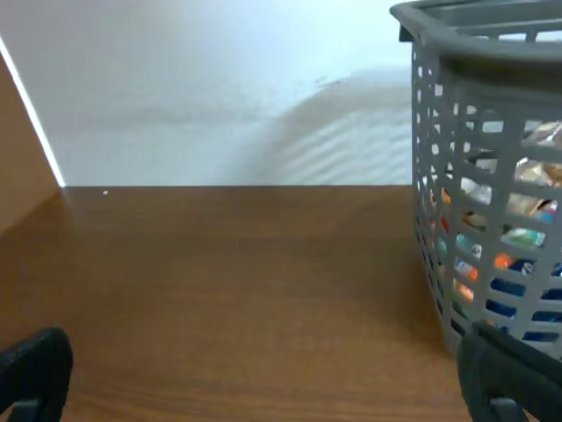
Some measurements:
Measured from the camera, pixel [443, 18] is 38.5 cm away.
The z-distance from the camera to pixel [303, 36] is 54.3 cm.
The vector from pixel [406, 321] to pixel [443, 18] has a length of 31.2 cm.
In camera coordinates, pixel [388, 222] has a depth of 55.0 cm.
From the viewpoint of this photo, pixel [406, 321] is 39.4 cm away.
The actual distance between pixel [480, 385] and pixel [491, 26] is close to 41.5 cm.
Comparing how far pixel [309, 142] and pixel [491, 26] are from the camera, the nearer is pixel [491, 26].
